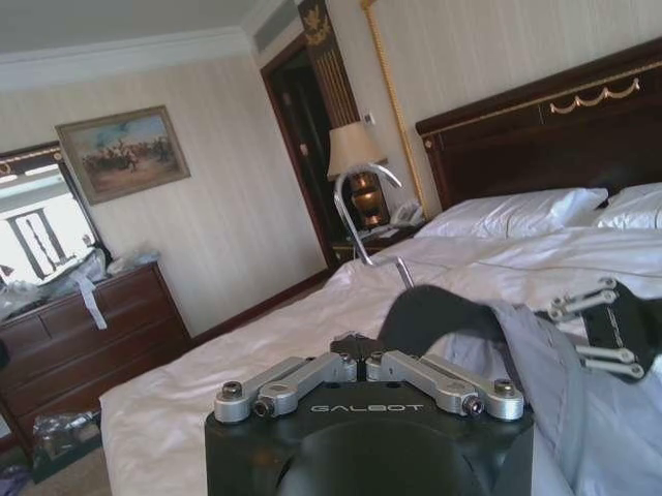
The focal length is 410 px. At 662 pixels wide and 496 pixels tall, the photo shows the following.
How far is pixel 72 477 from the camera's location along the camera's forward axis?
88.28 inches

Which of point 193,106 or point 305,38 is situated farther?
point 193,106

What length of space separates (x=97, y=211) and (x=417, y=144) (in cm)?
246.6

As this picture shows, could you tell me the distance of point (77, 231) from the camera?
9.976 ft

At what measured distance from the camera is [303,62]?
3679 millimetres

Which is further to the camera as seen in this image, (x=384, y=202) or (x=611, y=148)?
(x=384, y=202)

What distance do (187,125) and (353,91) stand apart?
1.514 metres

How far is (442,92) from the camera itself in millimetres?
2360

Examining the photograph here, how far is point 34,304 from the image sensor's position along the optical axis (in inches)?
103.04

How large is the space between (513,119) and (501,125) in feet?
0.240

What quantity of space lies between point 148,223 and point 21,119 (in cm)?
110.5

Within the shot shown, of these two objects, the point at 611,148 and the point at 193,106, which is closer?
the point at 611,148

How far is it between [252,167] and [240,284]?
1106 millimetres

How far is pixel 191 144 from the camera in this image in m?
3.530

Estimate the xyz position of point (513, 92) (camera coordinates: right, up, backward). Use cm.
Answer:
(88.0, 78.6, -197.3)

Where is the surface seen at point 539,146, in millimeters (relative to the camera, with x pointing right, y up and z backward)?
(1015, 528, -1992)

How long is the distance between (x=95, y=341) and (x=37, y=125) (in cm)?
163.3

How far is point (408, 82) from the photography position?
253.0cm

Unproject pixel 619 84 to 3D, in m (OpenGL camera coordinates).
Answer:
(1.158, 0.687, -1.637)

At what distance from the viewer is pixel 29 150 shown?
2.862 m

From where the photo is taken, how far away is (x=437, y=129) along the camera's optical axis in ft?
7.905

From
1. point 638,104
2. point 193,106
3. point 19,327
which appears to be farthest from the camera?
point 193,106

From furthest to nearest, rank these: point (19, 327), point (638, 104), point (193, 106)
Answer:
point (193, 106) > point (19, 327) > point (638, 104)
